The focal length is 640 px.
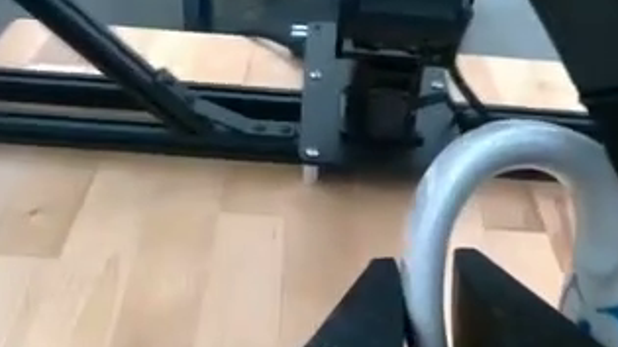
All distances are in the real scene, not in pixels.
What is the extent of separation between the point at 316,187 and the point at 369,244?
0.066 m

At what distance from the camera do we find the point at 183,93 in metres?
0.474

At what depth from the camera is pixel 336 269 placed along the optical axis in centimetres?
40.9

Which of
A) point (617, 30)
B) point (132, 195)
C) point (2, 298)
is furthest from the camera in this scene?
point (132, 195)

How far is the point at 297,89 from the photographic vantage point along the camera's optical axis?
1.684 ft

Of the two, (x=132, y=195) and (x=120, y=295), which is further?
(x=132, y=195)

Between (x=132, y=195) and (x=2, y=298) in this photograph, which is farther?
(x=132, y=195)

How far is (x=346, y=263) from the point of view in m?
0.413

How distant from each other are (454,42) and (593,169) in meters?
0.336

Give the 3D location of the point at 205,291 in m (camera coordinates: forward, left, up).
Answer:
(0.392, 0.063, -0.072)

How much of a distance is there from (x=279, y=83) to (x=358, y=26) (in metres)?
0.153

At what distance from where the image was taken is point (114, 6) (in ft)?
7.292

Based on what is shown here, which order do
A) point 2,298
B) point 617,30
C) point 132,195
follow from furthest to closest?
point 132,195 > point 2,298 > point 617,30

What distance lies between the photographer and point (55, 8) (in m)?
0.421

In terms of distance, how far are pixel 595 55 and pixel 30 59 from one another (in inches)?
21.35

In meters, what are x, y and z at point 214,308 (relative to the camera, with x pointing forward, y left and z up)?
(0.382, 0.055, -0.081)

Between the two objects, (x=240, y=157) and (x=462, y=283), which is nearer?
(x=462, y=283)

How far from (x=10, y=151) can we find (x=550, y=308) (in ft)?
1.568

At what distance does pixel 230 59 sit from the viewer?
22.85 inches

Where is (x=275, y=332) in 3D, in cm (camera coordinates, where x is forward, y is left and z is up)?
(37.1, 1.9, -9.3)

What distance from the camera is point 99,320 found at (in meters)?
0.373

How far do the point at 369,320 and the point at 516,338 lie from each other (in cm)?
1.8

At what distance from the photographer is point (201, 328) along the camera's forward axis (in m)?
0.371
